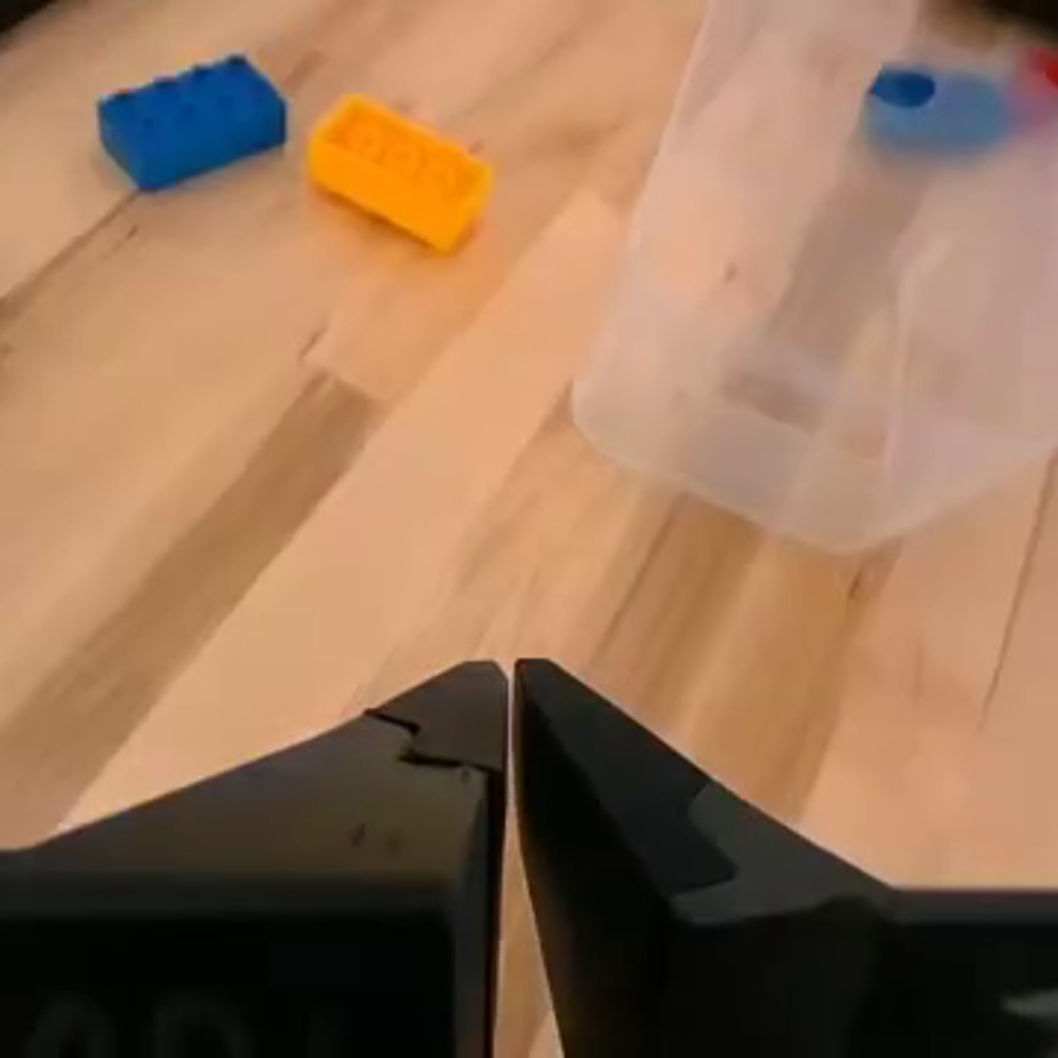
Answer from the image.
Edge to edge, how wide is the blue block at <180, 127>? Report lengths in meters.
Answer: about 0.038 meters
